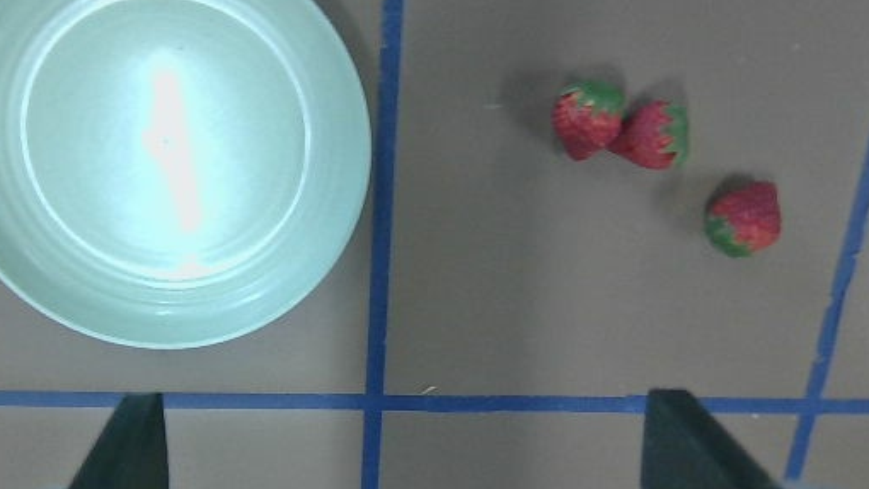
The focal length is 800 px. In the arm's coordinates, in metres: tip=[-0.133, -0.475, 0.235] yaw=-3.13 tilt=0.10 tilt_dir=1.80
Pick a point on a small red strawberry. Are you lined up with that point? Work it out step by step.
Small red strawberry: pixel (588, 120)
Going straight down, the gripper lands at: (370, 157)
Gap right in the picture: about 0.097 m
Gap up in the picture: about 0.016 m
Picture right, in the arm's axes = (cos(yaw), sin(yaw)) = (cos(-3.13), sin(-3.13)) = (-1.000, -0.012)
Picture up, in the arm's axes = (-sin(yaw), cos(yaw)) = (0.012, -1.000)
Move = gap right * picture right + gap up * picture up = 0.097 * (-1.000, -0.012) + 0.016 * (0.012, -1.000) = (-0.097, -0.017) m
Target = tip + move = (-0.133, -0.475) + (-0.097, -0.017) = (-0.230, -0.492) m
Length of the move = sqrt((-0.097)^2 + (-0.017)^2) = 0.098 m
Lined up (within 0.02 m)? 0.098 >= 0.02, so no
